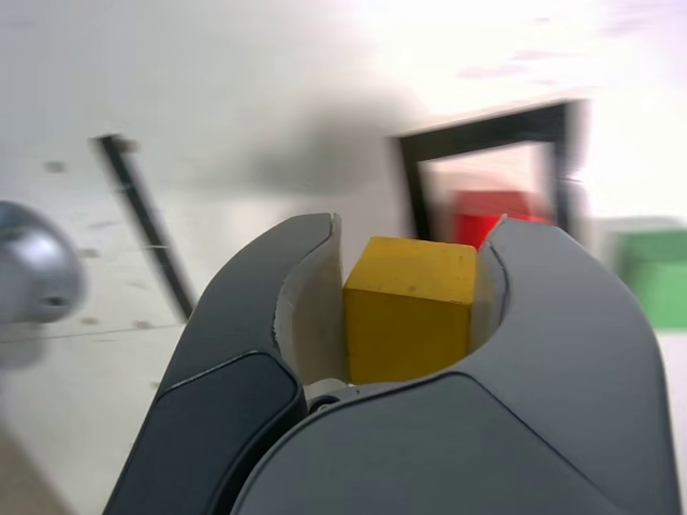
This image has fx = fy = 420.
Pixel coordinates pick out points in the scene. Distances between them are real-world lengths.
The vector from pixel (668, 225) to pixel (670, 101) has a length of 7 cm.
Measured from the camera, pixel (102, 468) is 46 cm away.
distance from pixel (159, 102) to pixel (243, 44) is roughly 7 cm
